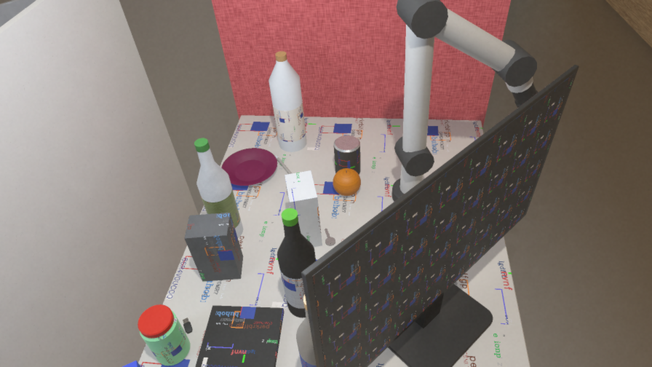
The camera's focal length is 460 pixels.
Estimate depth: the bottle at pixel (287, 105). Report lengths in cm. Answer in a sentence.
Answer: That's 132.6 cm.
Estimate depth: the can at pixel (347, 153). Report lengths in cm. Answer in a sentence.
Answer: That's 126.9 cm.
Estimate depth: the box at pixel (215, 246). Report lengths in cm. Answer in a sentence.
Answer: That's 102.6 cm.
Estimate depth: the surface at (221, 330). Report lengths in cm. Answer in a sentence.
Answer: That's 100.3 cm.
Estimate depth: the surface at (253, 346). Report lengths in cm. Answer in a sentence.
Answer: That's 97.3 cm.
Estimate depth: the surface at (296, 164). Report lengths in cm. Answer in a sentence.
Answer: That's 140.4 cm.
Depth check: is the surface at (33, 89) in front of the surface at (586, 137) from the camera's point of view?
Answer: yes
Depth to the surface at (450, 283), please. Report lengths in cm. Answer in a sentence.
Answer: It's about 91.7 cm away.
